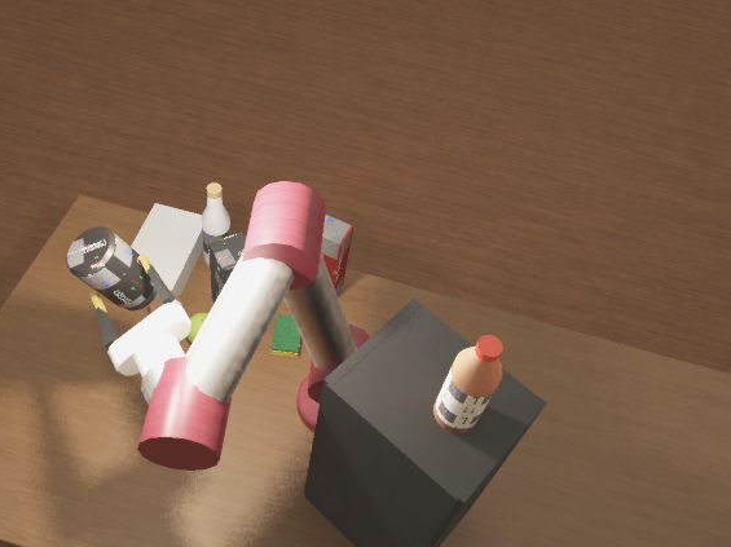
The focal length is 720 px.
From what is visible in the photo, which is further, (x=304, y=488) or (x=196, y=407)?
(x=304, y=488)

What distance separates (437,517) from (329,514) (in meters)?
0.37

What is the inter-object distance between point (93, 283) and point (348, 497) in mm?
530

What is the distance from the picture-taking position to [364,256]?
2562 mm

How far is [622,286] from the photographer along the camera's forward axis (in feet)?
8.65

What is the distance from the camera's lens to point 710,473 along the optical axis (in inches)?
58.32

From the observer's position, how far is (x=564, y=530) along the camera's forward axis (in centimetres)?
136.8

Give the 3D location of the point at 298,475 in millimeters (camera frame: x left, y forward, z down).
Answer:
(128, 1364, 383)

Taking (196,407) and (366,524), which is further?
(366,524)

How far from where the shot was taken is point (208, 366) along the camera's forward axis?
0.96 m

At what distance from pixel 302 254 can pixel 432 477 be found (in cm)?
34.2

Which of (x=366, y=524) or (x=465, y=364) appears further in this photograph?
(x=366, y=524)

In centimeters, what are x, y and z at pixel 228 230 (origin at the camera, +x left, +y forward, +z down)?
(29.7, 155.1, -9.2)

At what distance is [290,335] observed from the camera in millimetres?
1516

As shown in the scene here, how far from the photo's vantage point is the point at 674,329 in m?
2.55

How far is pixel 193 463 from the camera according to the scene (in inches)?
38.09

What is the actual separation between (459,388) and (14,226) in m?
2.06
